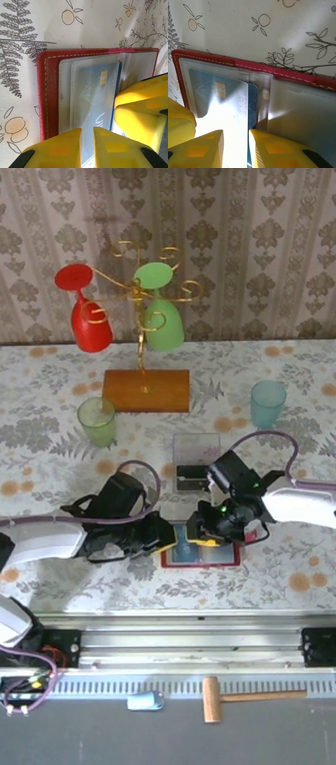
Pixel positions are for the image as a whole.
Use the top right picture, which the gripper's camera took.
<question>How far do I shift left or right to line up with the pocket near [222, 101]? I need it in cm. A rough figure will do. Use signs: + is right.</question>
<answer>-1</answer>
